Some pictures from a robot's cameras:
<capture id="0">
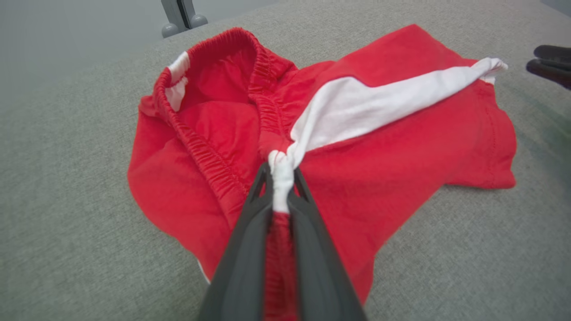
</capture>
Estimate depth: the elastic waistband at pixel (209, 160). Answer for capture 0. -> Somewhere near 12.7 centimeters.
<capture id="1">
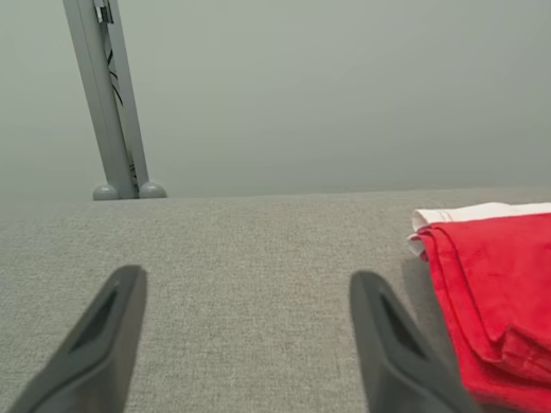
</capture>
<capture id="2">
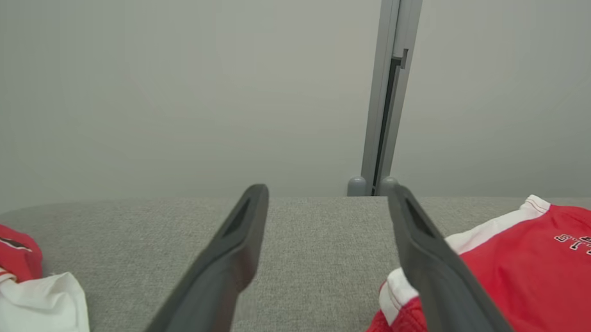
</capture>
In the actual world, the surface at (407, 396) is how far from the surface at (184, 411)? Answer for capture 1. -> 19.5 centimeters or so.
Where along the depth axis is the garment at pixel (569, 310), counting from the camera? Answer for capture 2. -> About 17.6 centimeters from the camera.
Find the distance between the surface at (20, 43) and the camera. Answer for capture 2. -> That's 55.3 centimeters.
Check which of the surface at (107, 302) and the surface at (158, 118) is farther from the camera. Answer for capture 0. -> The surface at (158, 118), by depth.
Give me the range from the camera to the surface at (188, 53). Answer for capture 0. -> The camera is 15.1 centimeters from the surface at (188, 53).
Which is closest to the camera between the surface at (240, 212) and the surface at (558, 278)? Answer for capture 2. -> That would be the surface at (240, 212).
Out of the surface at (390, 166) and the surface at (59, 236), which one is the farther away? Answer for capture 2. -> Farther: the surface at (390, 166)
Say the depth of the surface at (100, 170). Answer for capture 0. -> The camera is 15.8 centimeters from the surface at (100, 170).
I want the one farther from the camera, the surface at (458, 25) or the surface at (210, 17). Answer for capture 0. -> It would be the surface at (210, 17).
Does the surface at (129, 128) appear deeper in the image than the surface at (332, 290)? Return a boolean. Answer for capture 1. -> true
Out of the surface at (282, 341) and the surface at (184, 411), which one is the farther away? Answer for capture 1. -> The surface at (282, 341) is farther.
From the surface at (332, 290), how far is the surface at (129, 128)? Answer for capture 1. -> I get 49.0 centimeters.
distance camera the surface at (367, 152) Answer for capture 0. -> It's roughly 12.4 centimeters from the lens.
